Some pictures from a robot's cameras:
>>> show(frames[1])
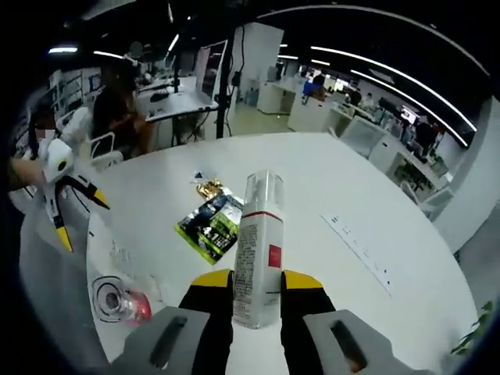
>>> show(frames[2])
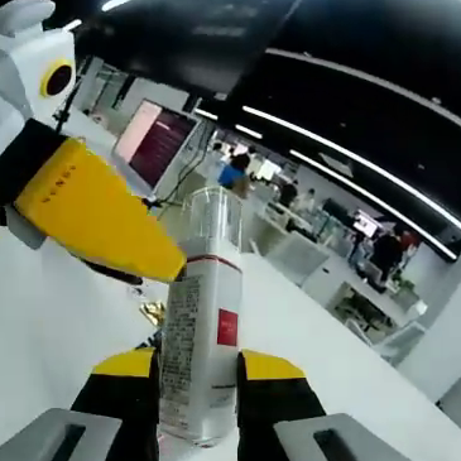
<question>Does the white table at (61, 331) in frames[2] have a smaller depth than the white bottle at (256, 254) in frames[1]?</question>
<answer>no</answer>
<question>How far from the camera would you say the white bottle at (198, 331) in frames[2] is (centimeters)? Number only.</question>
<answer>10.2</answer>
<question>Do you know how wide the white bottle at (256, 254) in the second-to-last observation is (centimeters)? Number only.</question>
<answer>3.2</answer>
